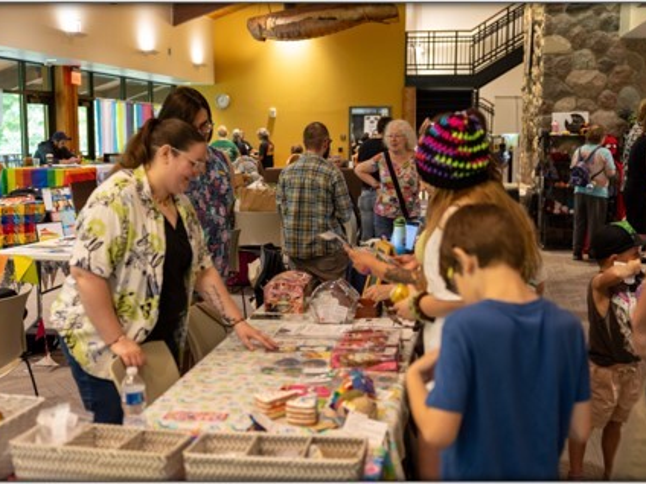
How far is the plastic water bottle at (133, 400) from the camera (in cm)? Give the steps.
Opposite edges: (131, 366), (136, 426)
True size ≈ 16.9 cm
Size in the image = √((136 − 131)² + (426 − 366)²) = 60 px
Focal length ≈ 810 px
Depth = focal length × true size ÷ size in the image = 810 × 16.9 ÷ 60 = 228.1 cm
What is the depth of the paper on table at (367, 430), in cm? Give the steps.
Opposite edges: (344, 420), (386, 436)
True size ≈ 11.4 cm
Size in the image = √((386 − 344)² + (436 − 420)²) = 45 px
Depth = focal length × true size ÷ size in the image = 810 × 11.4 ÷ 45 = 205.2 cm
